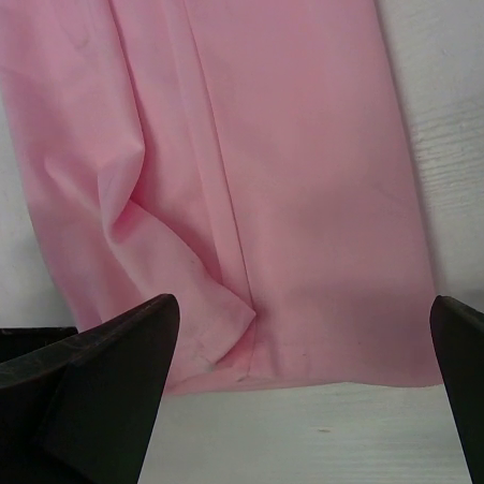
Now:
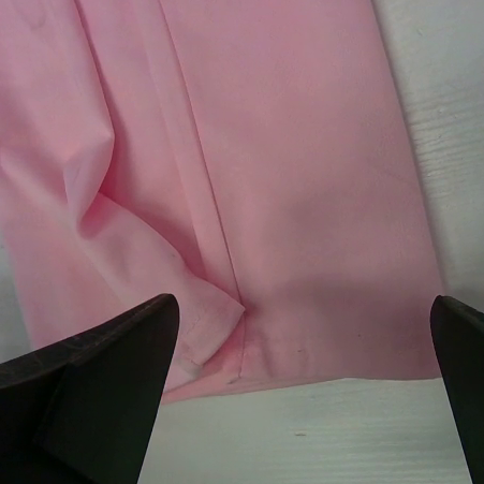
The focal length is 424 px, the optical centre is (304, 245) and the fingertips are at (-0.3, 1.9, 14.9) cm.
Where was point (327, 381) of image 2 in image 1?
[336, 382]
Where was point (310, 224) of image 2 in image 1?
[318, 235]
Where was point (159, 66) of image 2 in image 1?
[188, 86]
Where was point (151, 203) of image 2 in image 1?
[176, 211]
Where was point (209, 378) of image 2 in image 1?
[221, 376]
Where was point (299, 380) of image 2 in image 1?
[306, 381]
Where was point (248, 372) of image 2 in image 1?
[256, 372]
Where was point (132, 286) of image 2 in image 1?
[155, 288]
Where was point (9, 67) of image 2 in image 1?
[54, 82]
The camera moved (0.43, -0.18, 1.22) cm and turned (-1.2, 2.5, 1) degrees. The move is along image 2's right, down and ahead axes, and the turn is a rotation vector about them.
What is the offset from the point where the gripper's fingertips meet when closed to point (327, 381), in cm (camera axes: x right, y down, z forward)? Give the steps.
In image 1: (336, 382)
Lens distortion: small
Without the rotation = (336, 382) rotated by (1.2, -2.5, -1) degrees = (320, 372)
Shift in y = 372 - 381 = -9 px, too small to triangulate
Estimated depth ≈ 19.9 cm
Right of the camera = (x - centre x) × depth / focal length = (327 - 304) × 19.9 / 424 = 1.1 cm
Down from the camera = (y - centre y) × depth / focal length = (381 - 245) × 19.9 / 424 = 6.4 cm
Offset = (right, down, depth) - fingertips = (1.1, 6.4, 19.9) - (-0.3, 1.9, 14.9) = (1.4, 4.5, 5.0) cm
If I closed now, would that point be between the fingertips? no
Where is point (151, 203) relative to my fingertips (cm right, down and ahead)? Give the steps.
In image 1: (176, 211)
Lens distortion: small
Without the rotation = (176, 211) rotated by (1.2, -2.5, -1) degrees = (155, 204)
Shift in x = 155 - 151 = 4 px, too small to triangulate
Estimated depth ≈ 22.6 cm
Right of the camera = (x - centre x) × depth / focal length = (151 - 304) × 22.6 / 424 = -8.2 cm
Down from the camera = (y - centre y) × depth / focal length = (203 - 245) × 22.6 / 424 = -2.2 cm
Offset = (right, down, depth) - fingertips = (-8.2, -2.2, 22.6) - (-0.3, 1.9, 14.9) = (-7.9, -4.1, 7.7) cm
If I closed now, would that point be between the fingertips? no
